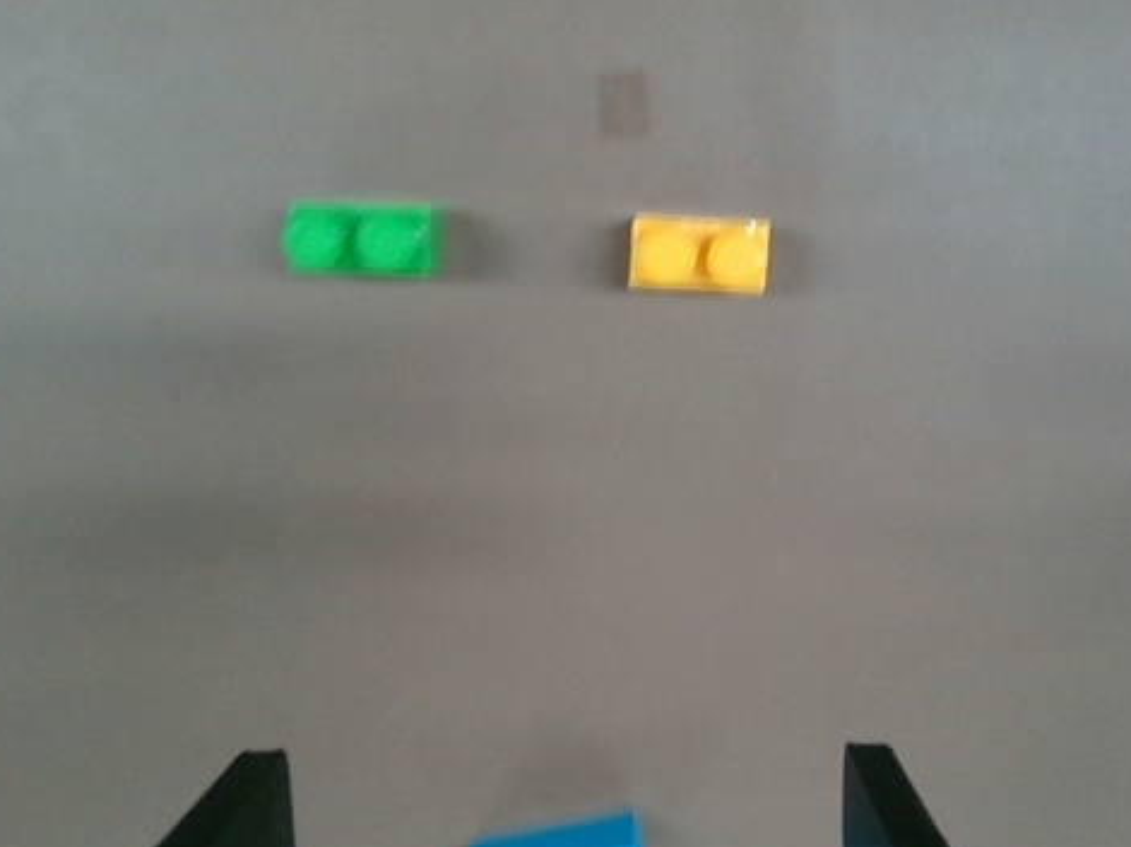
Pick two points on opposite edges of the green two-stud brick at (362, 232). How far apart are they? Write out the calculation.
Real size ≈ 3.1 cm
Edge pixels: (361, 276), (363, 204)
Apparent size = √((363 - 361)² + (276 - 204)²) = 72 px
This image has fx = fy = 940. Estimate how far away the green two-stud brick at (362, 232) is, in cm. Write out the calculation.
Distance = focal length · real size / apparent size = 940 · 3.1 / 72 = 40.5 cm
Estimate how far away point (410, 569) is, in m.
0.49
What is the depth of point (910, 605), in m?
0.50
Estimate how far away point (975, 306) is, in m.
0.47
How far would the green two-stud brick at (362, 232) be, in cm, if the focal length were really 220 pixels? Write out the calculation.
Distance = focal length · real size / apparent size = 220 · 3.1 / 72 = 9.5 cm
